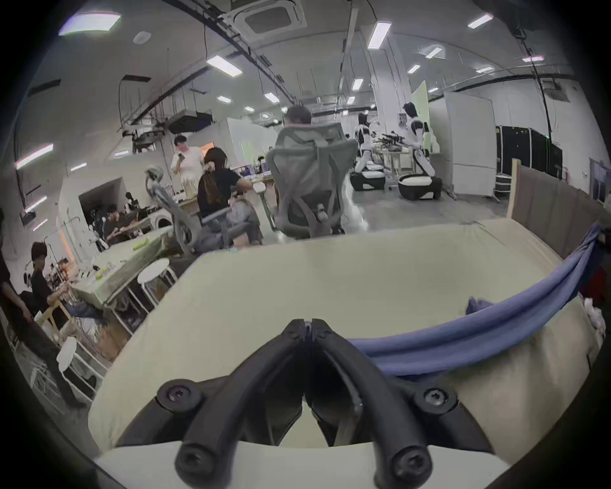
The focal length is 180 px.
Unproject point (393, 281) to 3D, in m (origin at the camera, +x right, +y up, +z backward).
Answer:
(0.277, -0.116, -0.526)

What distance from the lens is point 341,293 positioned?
1.752 ft

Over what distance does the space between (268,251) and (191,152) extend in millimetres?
2399

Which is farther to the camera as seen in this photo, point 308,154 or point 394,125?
point 394,125

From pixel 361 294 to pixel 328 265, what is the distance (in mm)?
194

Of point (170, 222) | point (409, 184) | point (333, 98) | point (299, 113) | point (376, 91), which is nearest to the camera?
point (299, 113)

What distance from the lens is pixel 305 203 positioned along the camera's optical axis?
1.050 meters

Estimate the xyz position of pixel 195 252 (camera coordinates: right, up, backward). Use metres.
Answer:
(-0.885, -0.058, -1.276)

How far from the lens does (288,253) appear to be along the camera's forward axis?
816mm

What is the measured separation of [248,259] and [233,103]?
7.574 metres

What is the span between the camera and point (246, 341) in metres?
0.431

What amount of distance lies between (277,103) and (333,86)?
7.888ft

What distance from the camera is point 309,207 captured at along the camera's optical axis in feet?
3.497

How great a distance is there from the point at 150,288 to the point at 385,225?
2.294 m

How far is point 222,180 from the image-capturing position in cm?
133.9

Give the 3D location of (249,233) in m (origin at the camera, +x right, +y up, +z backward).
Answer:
(-0.555, 0.109, -1.708)

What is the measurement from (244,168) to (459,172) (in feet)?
10.288

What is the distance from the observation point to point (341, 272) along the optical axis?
2.053ft

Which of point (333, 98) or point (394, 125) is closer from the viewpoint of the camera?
point (394, 125)

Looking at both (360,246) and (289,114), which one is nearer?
(360,246)

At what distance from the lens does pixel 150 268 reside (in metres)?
1.052

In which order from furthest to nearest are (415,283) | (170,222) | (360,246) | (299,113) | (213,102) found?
(213,102), (170,222), (299,113), (360,246), (415,283)

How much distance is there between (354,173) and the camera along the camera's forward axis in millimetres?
3290
